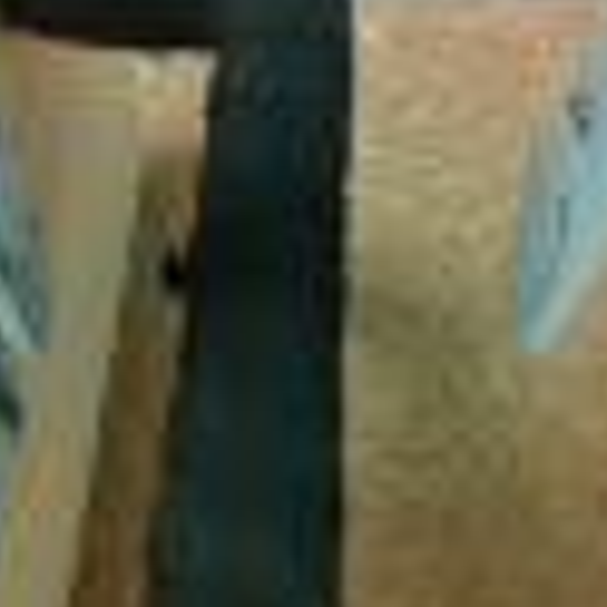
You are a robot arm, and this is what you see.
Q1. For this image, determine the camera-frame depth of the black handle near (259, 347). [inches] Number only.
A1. 6.3

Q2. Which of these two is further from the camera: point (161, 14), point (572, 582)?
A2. point (572, 582)

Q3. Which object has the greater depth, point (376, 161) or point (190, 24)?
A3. point (376, 161)

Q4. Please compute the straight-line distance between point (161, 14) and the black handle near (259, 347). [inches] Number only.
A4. 3.9

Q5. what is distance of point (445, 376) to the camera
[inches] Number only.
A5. 13.3

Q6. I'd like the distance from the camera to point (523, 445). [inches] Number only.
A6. 12.7

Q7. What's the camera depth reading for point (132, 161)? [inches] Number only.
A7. 14.5

